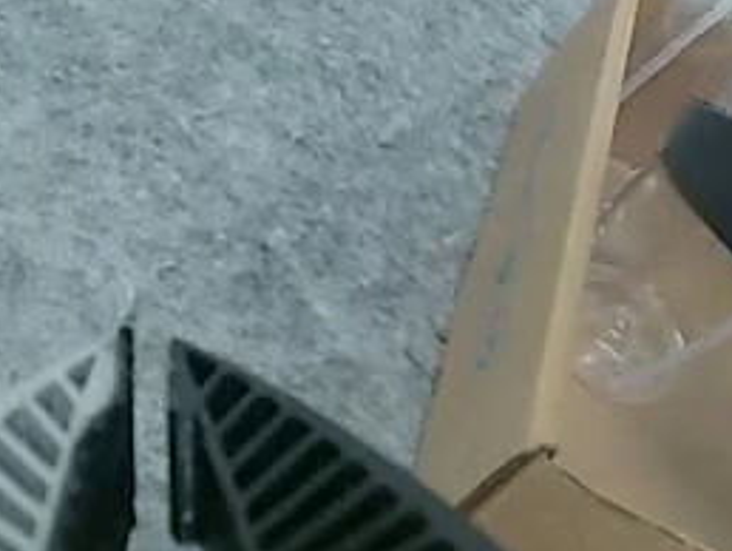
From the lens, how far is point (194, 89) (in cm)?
26.0

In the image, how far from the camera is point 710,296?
1.004 feet

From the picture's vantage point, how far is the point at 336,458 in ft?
0.373

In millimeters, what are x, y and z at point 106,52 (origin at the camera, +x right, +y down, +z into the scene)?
(-52, -45, 253)

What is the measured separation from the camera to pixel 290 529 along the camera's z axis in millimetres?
107

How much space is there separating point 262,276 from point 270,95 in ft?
0.158

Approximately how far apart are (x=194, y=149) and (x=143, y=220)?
2.3 cm

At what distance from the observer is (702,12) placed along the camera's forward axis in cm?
30.2

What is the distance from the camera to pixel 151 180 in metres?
0.242

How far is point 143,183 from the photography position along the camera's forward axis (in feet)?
0.787

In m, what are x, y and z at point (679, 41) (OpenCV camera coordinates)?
(0.074, -0.056, 0.306)

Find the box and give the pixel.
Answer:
(534, 259)

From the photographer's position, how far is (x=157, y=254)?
0.765 feet
